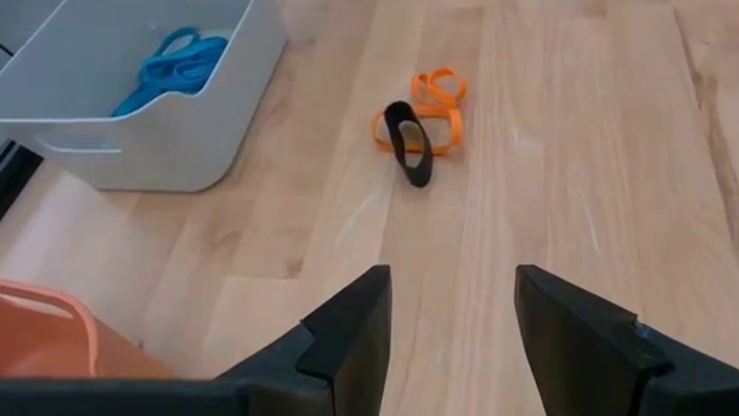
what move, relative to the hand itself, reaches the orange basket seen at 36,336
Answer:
Left: 220 millimeters, then down: 93 millimeters, then forward: 114 millimeters
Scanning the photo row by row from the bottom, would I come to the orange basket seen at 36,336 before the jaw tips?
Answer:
Yes
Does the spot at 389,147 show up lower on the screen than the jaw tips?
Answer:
No
